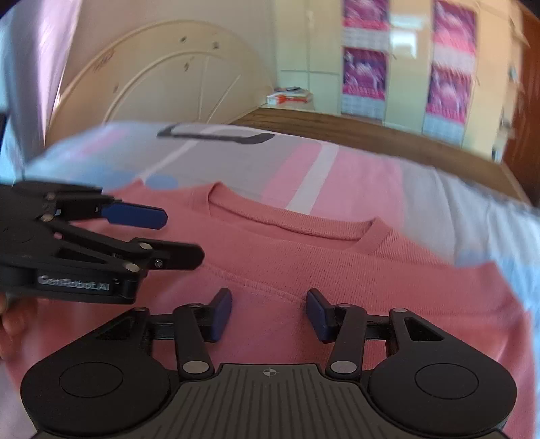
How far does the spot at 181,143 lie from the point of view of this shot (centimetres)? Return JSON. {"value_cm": 43.2}
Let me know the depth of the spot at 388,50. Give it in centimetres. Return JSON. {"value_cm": 155.6}
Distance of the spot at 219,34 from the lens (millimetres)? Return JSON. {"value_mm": 1235}
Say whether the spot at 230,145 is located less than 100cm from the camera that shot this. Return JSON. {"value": true}
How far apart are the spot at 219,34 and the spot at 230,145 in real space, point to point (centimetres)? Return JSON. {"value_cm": 145.5}
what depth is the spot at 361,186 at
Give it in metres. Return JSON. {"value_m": 0.294}
